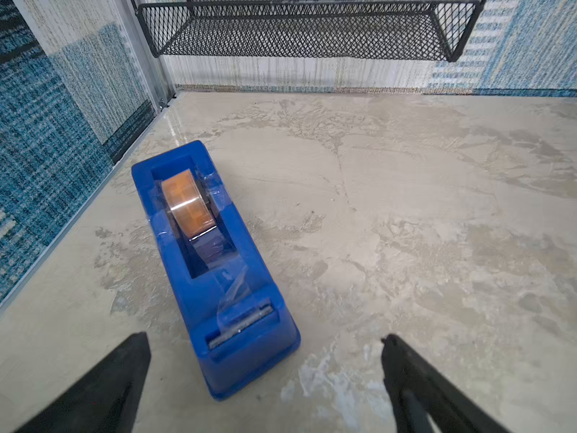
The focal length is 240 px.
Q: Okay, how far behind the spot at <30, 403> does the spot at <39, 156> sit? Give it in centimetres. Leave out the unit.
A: 11.2
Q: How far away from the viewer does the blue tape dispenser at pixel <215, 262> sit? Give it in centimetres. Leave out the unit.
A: 14.1
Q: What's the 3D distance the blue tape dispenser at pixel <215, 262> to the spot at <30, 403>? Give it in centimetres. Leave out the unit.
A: 14.6
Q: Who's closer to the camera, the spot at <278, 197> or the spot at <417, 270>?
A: spot at <417, 270>
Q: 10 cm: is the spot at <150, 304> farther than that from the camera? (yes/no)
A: yes
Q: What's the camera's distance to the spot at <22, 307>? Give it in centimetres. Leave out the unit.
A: 17.5
